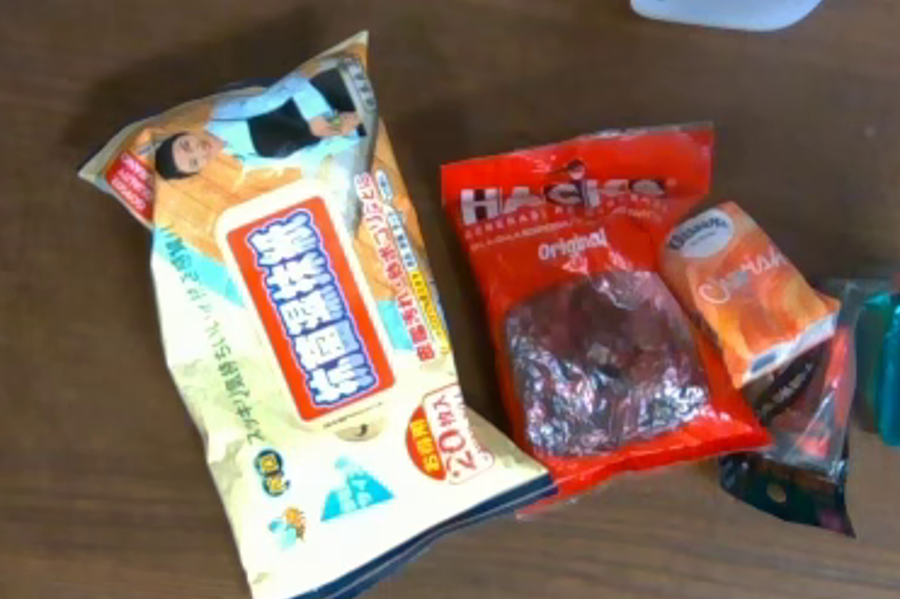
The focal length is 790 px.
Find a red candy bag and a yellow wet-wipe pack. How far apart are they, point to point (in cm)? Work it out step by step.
Red candy bag: pixel (624, 398), depth ≈ 32.7 cm
Yellow wet-wipe pack: pixel (360, 461), depth ≈ 32.9 cm
Difference in the image plane ≈ 11.3 cm
Depth difference = 32.9 - 32.7 = 0.2 cm
Total distance = √(difference in the image plane² + depth difference²) = √(11.3² + 0.2²) = 11.3 cm
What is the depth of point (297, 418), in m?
0.326
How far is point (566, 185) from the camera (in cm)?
33.7
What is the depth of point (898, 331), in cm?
35.8
